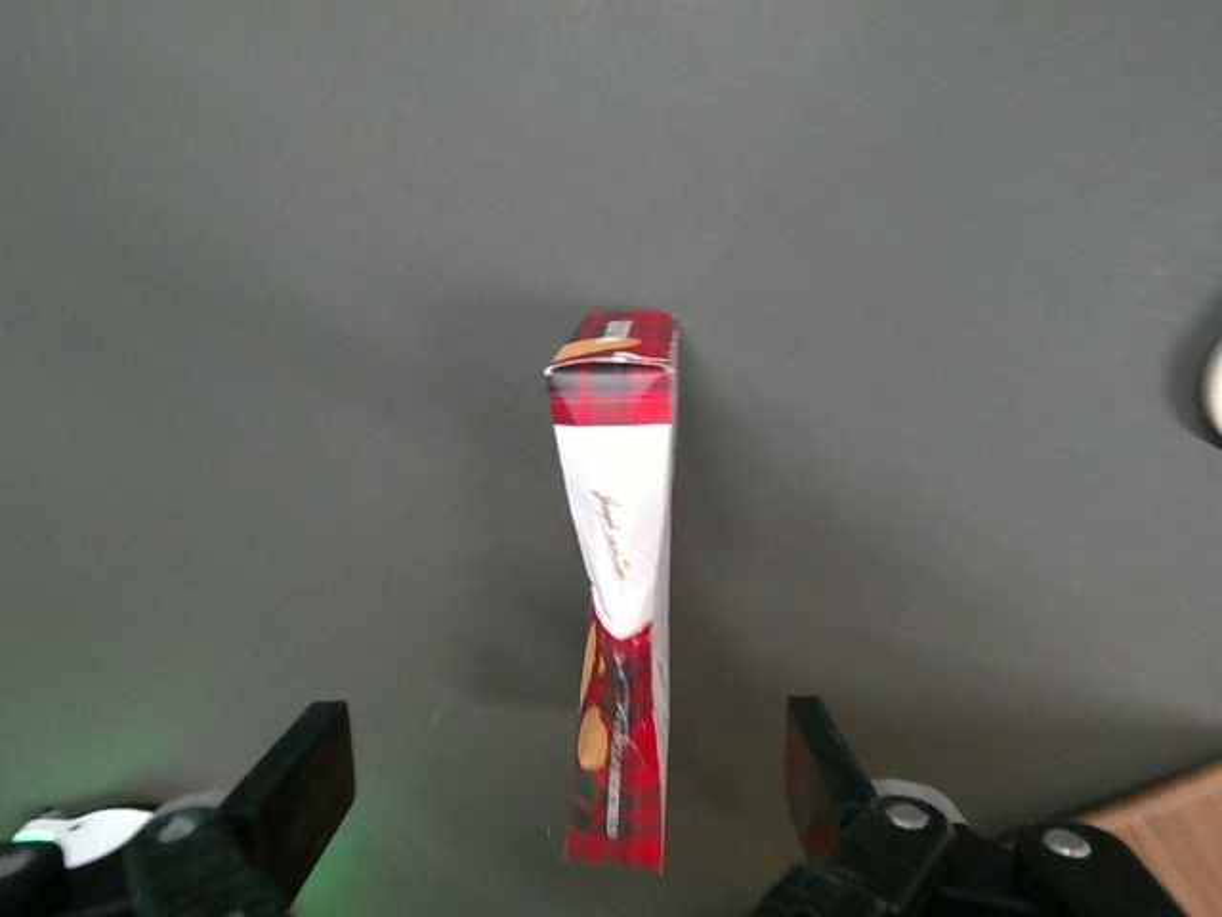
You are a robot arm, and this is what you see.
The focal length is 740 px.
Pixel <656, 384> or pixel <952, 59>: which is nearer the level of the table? Pixel <952, 59>
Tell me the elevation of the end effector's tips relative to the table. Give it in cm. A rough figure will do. 19 cm
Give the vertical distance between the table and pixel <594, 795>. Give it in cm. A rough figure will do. 10 cm
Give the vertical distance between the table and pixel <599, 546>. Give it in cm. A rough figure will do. 11 cm
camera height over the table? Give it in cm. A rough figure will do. 32 cm
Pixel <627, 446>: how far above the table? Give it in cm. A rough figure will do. 11 cm
